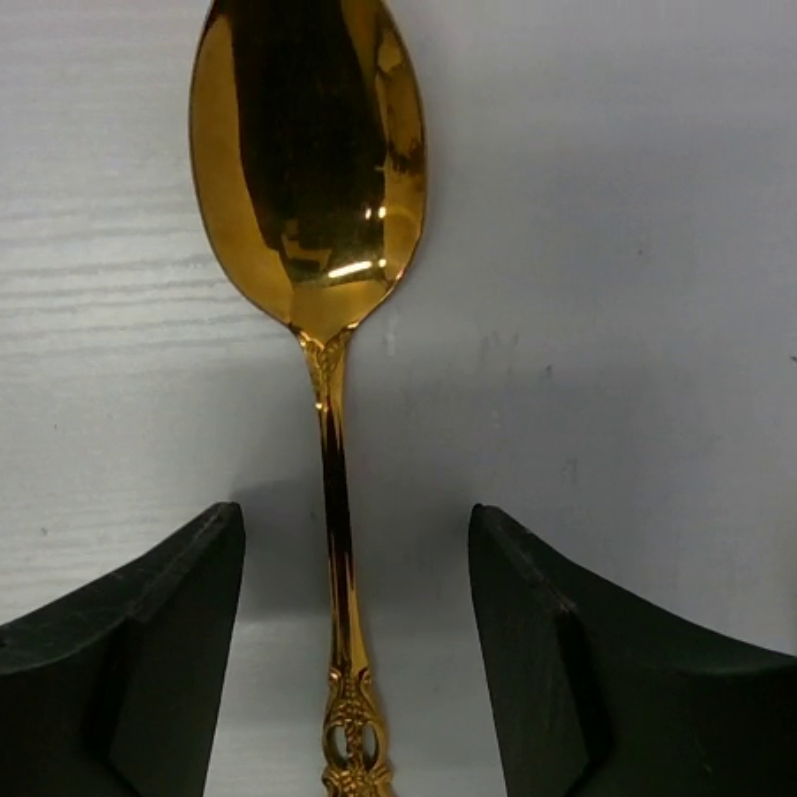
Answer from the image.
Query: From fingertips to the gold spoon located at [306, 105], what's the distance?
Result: 8.2 centimetres
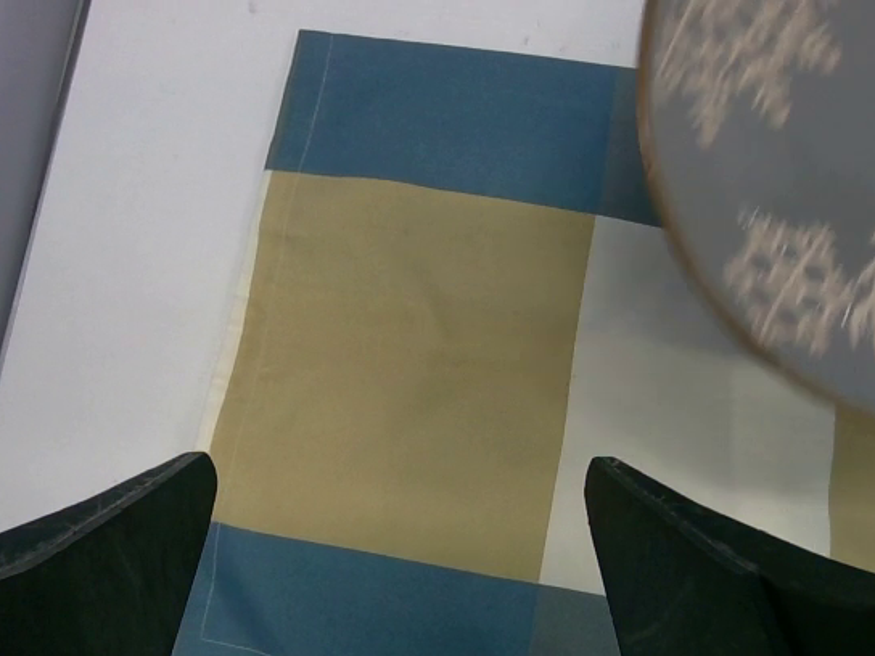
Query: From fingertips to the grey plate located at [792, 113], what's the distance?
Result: 14.5 centimetres
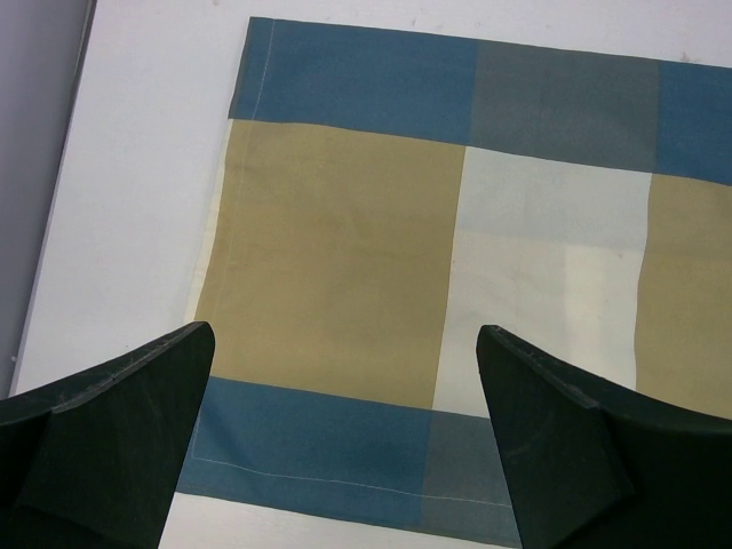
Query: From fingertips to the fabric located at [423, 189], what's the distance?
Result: 20.6 centimetres
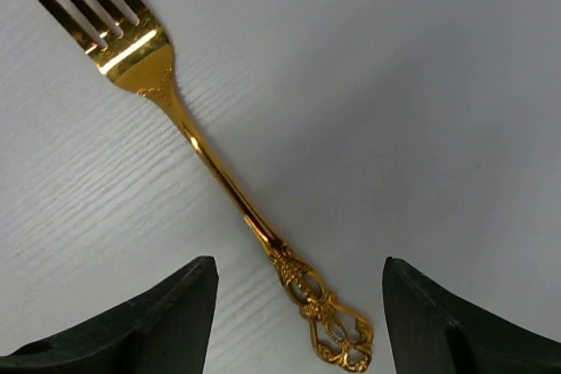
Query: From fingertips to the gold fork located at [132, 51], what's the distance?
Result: 9.1 centimetres
